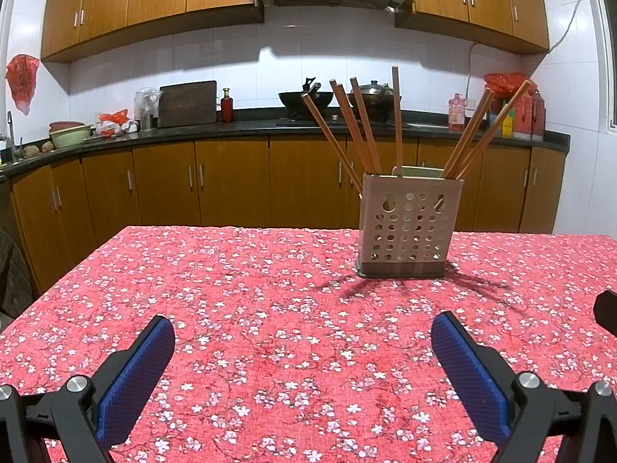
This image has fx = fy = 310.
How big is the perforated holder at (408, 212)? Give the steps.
True size ≈ 15.7 cm
Opposite edges: (405, 278), (413, 167)
Apparent size = sqrt((413 - 405)^2 + (278 - 167)^2) = 111 px
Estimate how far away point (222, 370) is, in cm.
25.5
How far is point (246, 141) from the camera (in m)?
1.454
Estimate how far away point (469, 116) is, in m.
1.957
